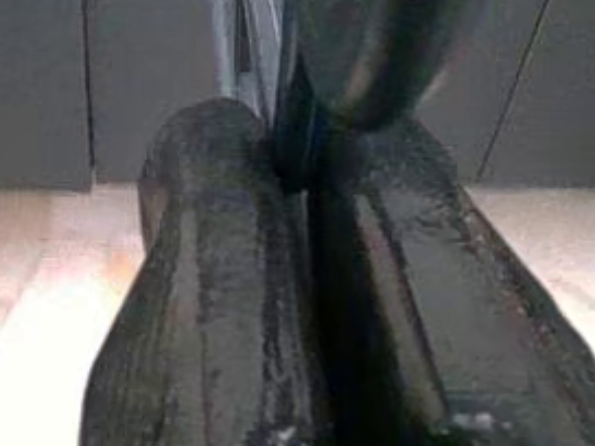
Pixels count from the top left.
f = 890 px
the spot at [329, 232] distance to camera - 7.4 centimeters
the spot at [16, 311] distance to camera - 98.8 centimeters
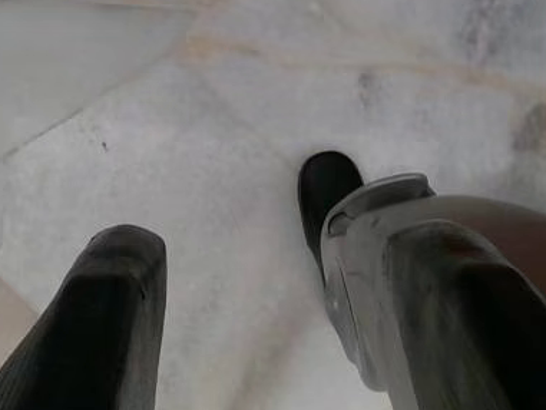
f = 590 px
the spot at [194, 217] distance to camera - 63.1 centimeters
the spot at [449, 240] distance to camera - 9.2 centimeters
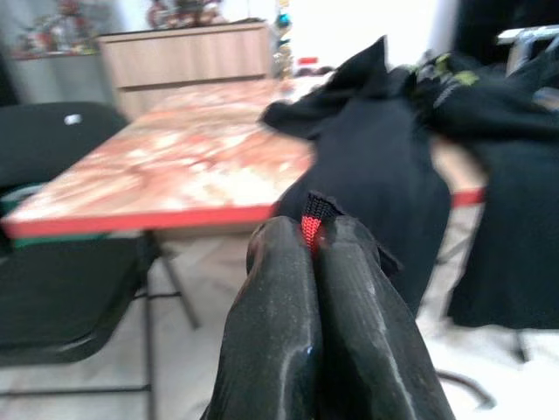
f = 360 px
the spot at [137, 153] distance to camera - 51.6 centimeters
the spot at [53, 271] distance to camera - 79.2 centimeters
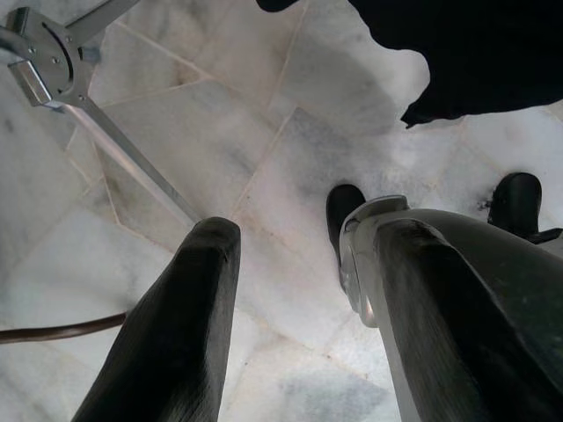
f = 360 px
the spot at [107, 82] distance to camera - 62.5 centimeters
the spot at [279, 83] distance to camera - 60.1 centimeters
